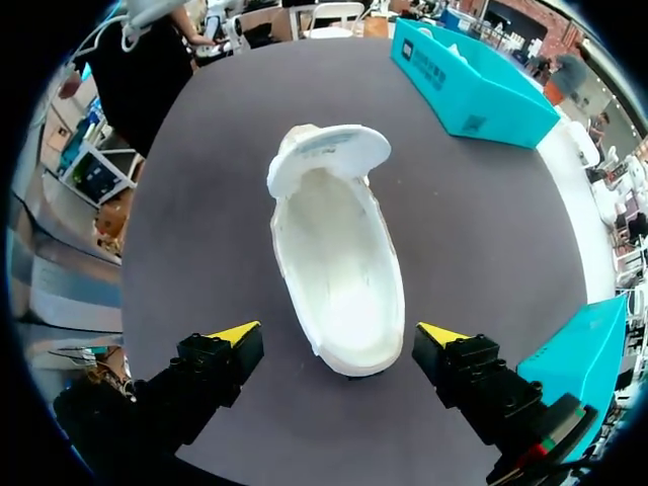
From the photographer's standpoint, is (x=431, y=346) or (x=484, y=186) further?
(x=484, y=186)

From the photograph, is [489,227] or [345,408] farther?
[489,227]

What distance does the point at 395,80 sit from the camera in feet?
1.200

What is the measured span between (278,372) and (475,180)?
15.62 inches

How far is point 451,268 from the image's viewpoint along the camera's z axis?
0.246 meters

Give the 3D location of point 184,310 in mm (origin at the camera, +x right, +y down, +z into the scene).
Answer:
(-210, 84, 226)

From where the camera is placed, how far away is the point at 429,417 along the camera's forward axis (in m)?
0.192

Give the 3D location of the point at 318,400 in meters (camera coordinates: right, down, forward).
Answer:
(-0.024, 0.176, 0.202)

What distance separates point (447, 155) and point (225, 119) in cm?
42.1

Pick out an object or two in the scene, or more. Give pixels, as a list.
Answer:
- shoe (339,263)

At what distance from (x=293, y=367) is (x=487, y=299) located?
26.5 centimetres

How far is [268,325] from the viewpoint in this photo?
226 millimetres

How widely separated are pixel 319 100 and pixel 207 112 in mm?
261

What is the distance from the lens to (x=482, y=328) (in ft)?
0.733

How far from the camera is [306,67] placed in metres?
0.383

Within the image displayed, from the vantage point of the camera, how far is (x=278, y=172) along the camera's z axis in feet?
0.338

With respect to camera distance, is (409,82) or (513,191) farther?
(409,82)

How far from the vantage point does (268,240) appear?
255 millimetres
